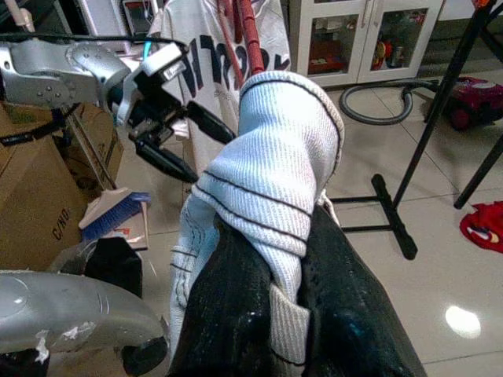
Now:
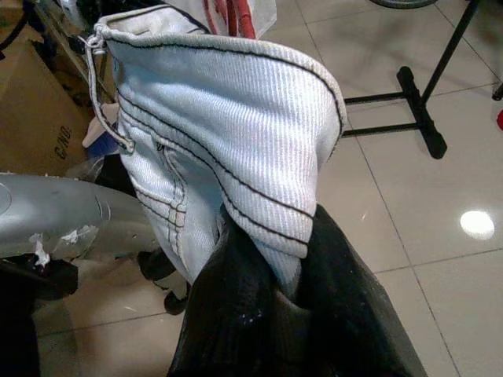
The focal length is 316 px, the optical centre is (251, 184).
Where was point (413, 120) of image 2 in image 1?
[387, 222]
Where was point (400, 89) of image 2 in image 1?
[374, 194]
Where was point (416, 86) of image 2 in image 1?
[388, 192]
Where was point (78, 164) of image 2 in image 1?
[72, 246]
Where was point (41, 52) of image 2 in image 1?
[58, 143]
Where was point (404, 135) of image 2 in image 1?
[379, 235]
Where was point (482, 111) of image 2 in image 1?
[445, 218]
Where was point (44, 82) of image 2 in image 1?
[55, 169]
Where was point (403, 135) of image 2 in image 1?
[378, 235]
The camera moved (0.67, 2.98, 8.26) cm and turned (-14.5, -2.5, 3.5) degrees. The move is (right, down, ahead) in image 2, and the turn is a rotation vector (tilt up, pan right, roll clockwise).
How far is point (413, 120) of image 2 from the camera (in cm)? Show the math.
Same point in image 1: (387, 222)
Lens distortion: small
Corrected for the turn = (387, 222) rotated by (14.5, 2.5, -3.5) degrees = (404, 133)
Shift in y = 133 - 120 = 13 px
Pixels from centre = 133 - 184 = -51 px
Depth = (focal length * move down - pixels from centre * move ahead) / shift = (316 * 2.98 - (-51) * 8.26) / 13 = (941.68 - (-421.26)) / 13 = 1362.94 / 13 = 104.8 cm
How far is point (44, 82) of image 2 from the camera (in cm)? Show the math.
Same point in image 1: (55, 169)
Lens distortion: small
Corrected for the turn = (55, 169) rotated by (14.5, 2.5, -3.5) degrees = (63, 100)
Shift in x = 63 - 44 = 19 px
Pixels from centre = 63 - 251 = -188 px
Depth = (focal length * move right - pixels from centre * move ahead) / shift = (316 * 0.67 - (-188) * 8.26) / 19 = (211.72 - (-1552.88)) / 19 = 1764.6 / 19 = 92.9 cm
